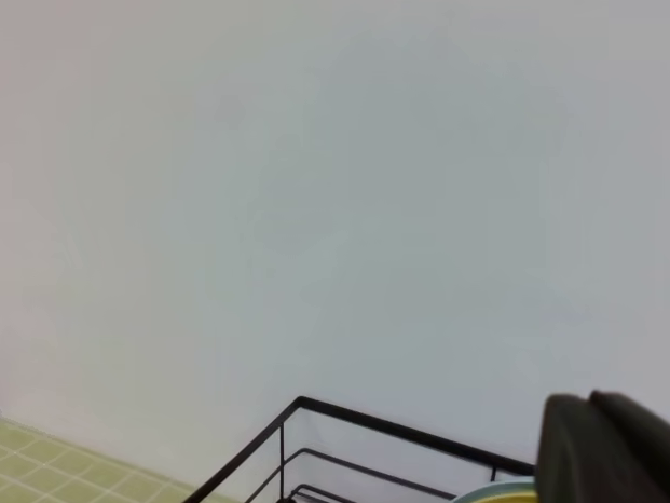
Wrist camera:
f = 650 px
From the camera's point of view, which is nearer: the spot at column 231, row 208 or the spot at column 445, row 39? spot at column 445, row 39
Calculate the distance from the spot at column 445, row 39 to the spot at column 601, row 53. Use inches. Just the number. 3.2
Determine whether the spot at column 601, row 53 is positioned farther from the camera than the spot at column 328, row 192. no
